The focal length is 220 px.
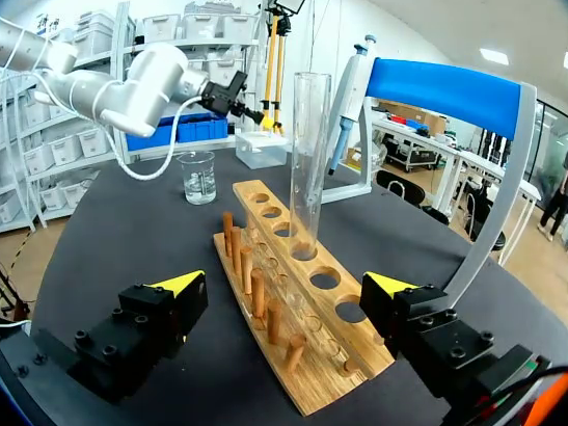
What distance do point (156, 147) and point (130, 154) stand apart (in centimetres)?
24.7

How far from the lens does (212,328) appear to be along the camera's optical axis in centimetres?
18.5

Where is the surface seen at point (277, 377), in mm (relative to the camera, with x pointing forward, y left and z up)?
(143, 5, -136)

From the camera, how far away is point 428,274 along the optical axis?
0.247 meters

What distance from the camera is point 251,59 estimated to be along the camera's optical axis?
5.435 ft

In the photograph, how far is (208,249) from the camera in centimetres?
28.0

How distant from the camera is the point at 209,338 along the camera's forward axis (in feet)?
0.574

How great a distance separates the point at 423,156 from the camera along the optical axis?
2854mm

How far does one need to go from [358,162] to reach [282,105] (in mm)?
1087

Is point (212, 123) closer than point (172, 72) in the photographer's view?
No

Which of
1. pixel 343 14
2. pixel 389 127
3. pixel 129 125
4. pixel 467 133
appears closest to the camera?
pixel 129 125

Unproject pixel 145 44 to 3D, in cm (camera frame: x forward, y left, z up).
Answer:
(99.7, 103.0, 121.3)

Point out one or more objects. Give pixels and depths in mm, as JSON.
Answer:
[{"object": "test tube", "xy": [309, 154], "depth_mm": 119}]

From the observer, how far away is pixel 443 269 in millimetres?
252

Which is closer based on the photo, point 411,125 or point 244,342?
point 244,342

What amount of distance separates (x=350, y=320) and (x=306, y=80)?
0.705 ft

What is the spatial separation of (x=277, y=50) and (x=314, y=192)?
2312 mm

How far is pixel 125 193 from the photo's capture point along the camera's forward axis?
0.391 metres
